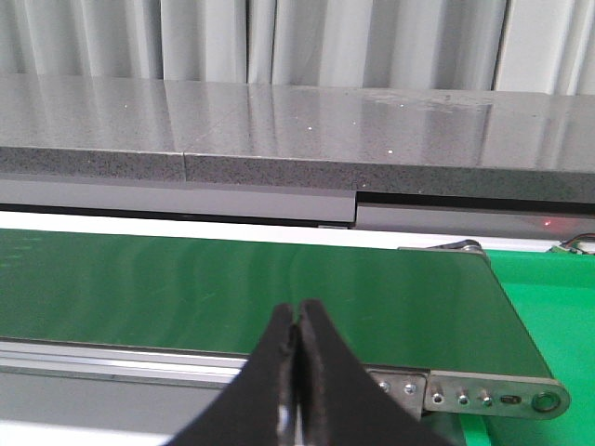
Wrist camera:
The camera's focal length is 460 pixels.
Project the fingertip-to-bolted metal end bracket located at <493, 395> vector onto the approach axis: how long is it? Reply in plain English.

Still 12.0 cm.

Tell me the along-axis distance from the gripper's tips to the belt located at <233, 280>. Reply in plain English.

Still 22.2 cm.

need to line the fingers up with the bolted metal end bracket located at <493, 395>, which way, left or right? Reply in plain English.

Hmm, right.

